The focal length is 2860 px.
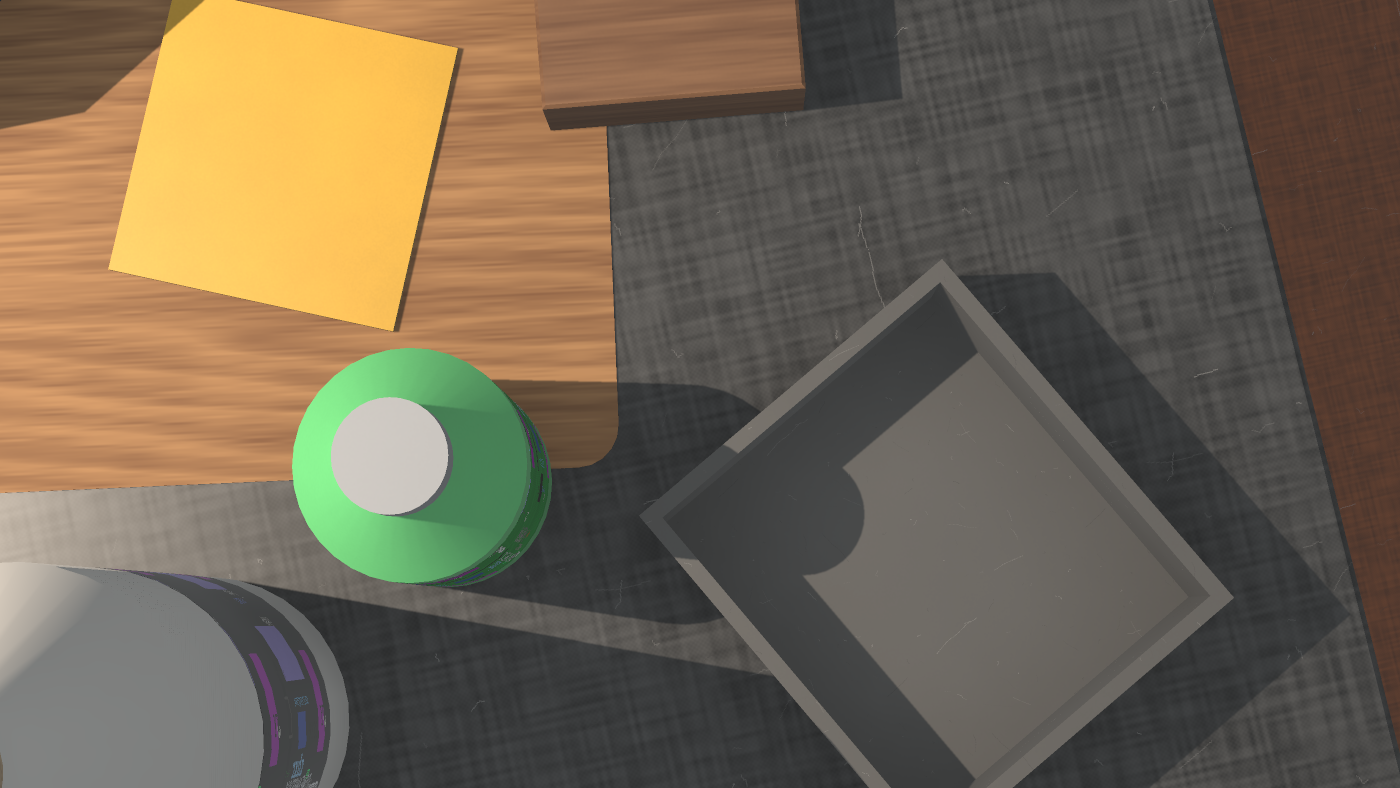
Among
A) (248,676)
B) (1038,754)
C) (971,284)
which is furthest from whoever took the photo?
(971,284)

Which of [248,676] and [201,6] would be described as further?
[201,6]

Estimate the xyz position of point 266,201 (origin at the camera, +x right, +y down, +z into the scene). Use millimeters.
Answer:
(-133, -59, 878)

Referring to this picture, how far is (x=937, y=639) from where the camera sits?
865 millimetres

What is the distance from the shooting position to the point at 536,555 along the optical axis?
872mm

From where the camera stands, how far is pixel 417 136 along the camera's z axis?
879 mm

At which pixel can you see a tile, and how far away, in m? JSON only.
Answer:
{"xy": [284, 160], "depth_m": 0.879}

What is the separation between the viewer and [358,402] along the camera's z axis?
2.480ft

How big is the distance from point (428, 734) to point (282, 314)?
0.446 feet

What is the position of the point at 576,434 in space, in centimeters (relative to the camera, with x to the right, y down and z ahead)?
(-3.8, 1.2, 87.4)

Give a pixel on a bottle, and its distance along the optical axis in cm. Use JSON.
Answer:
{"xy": [420, 470], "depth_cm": 72.9}

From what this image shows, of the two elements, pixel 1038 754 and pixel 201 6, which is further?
pixel 201 6

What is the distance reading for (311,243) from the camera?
2.878ft

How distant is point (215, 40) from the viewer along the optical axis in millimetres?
882

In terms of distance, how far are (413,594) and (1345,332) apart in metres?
0.91

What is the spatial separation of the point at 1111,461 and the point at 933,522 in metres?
0.07

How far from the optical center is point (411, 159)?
2.883 feet

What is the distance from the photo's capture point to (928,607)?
866mm

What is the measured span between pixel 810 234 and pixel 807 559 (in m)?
0.10
